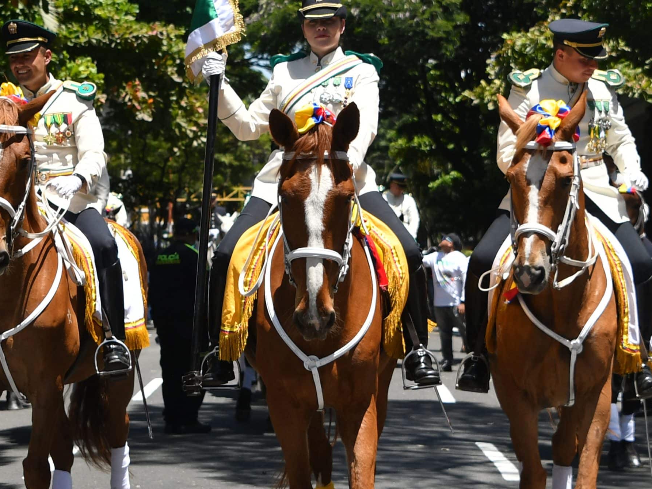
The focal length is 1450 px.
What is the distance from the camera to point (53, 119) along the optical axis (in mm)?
9253

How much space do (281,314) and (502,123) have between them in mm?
1556

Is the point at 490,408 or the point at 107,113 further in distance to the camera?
the point at 107,113

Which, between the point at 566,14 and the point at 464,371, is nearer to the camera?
the point at 464,371

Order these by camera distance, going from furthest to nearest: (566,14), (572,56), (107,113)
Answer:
(107,113) → (566,14) → (572,56)

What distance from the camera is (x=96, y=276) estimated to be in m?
9.12

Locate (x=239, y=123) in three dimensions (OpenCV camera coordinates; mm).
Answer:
(-479, -670, 8141)

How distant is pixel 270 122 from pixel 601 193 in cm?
273

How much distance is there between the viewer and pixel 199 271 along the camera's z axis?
8.34 meters

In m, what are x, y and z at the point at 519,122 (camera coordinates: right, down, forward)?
(0.98, -0.61, 7.29)

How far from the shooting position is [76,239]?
8963mm

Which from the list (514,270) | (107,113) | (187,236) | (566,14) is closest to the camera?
(514,270)

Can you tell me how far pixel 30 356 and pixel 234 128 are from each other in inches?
67.8

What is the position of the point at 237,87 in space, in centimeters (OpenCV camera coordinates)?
(-233, -416, 3896)

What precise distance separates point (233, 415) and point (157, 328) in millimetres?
2016

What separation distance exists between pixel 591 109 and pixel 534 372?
63.7 inches

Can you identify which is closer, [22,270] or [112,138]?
[22,270]

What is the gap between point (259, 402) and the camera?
18.5 metres

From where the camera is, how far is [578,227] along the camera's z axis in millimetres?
7476

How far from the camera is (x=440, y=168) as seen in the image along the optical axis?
49614 millimetres

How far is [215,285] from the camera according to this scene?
317 inches

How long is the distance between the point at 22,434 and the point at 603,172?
29.2ft

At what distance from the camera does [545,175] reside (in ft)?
23.0
